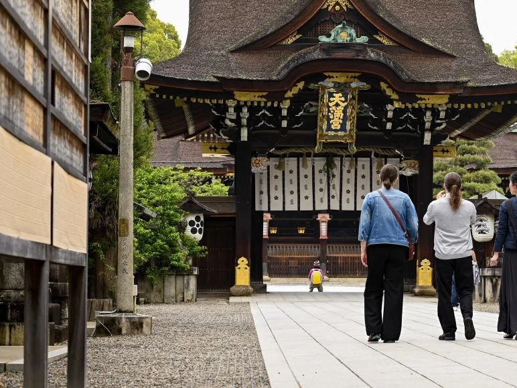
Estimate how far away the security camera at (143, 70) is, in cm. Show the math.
Endpoints: (142, 57), (142, 81)
Actual span ≈ 28.0 cm
Span in pixels = 81 − 57 = 24 px
Focal length ≈ 940 px
Distance = focal length × actual span ÷ span in pixels = 940 × 28.0 ÷ 24 = 1096.7 cm
